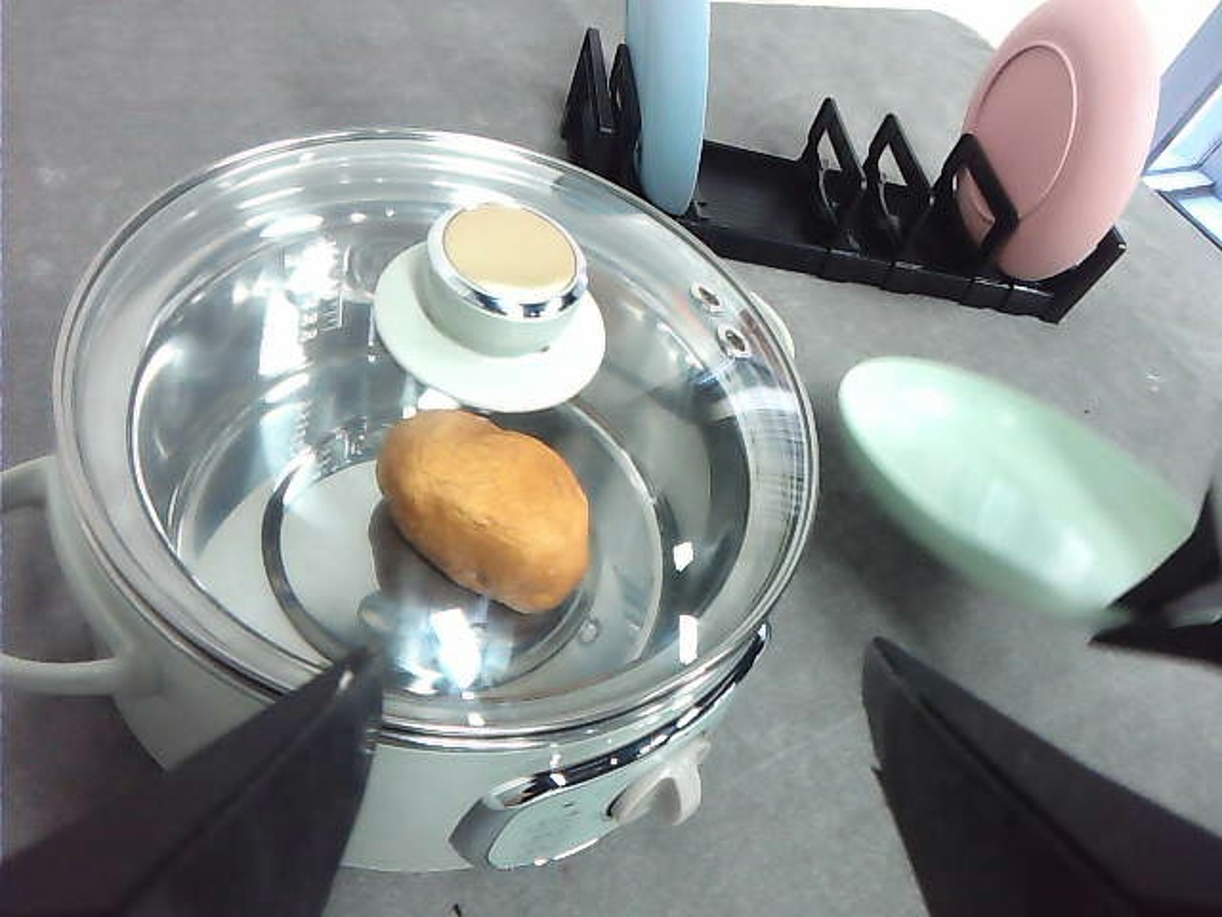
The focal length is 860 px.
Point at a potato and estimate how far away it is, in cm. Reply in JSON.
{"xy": [485, 501], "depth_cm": 31.2}
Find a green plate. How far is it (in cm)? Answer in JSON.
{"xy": [1028, 505], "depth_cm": 44.5}
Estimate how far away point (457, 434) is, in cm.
32.5
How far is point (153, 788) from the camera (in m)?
0.086
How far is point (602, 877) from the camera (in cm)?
34.7
